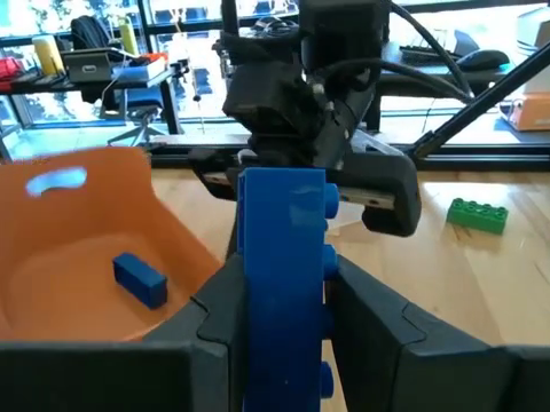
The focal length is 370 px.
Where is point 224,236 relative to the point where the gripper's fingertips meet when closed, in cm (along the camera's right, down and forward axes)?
(-7.4, 2.1, 39.3)

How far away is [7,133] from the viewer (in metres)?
3.52

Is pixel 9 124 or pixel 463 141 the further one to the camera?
pixel 9 124

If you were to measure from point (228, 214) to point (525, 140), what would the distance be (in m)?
0.53

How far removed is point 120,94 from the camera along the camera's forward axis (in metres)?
2.63

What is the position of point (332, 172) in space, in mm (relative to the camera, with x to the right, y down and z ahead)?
(39, -23, 256)

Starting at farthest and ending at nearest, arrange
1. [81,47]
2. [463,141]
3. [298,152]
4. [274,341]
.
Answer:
[81,47] → [463,141] → [298,152] → [274,341]

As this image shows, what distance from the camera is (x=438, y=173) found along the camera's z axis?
24.49 inches

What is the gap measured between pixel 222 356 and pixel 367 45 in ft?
0.83

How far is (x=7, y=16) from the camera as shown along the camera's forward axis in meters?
3.10

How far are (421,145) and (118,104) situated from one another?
8.442 ft

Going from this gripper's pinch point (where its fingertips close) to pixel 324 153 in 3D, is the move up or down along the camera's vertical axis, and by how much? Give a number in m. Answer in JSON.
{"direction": "up", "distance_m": 0.055}

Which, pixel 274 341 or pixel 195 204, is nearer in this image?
pixel 274 341

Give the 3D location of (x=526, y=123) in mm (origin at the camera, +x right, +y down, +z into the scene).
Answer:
(1804, -597, 2746)

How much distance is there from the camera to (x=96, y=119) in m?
3.48

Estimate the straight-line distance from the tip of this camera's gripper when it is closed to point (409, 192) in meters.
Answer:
0.16

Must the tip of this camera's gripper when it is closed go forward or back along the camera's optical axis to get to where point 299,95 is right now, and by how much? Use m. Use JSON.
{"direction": "forward", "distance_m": 0.126}

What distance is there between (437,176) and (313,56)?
0.42m

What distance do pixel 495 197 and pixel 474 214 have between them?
0.10m

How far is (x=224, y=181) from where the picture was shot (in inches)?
12.56

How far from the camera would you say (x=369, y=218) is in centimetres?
26.7

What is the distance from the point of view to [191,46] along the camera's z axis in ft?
10.13

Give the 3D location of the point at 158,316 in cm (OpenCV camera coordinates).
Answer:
(-11.9, 11.3, 37.1)

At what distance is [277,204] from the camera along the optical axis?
8.9 centimetres

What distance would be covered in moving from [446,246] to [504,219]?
0.08m

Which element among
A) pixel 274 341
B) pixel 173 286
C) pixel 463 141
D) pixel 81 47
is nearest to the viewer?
pixel 274 341

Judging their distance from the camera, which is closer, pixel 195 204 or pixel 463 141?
pixel 195 204
